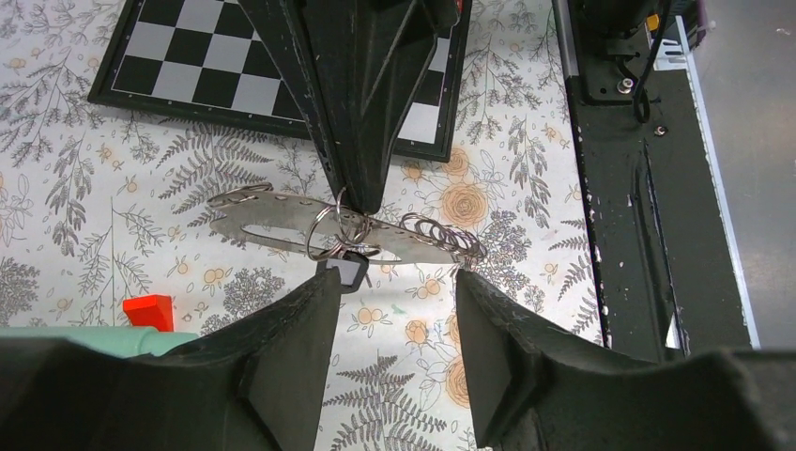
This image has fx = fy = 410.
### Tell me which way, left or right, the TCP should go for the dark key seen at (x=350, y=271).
left

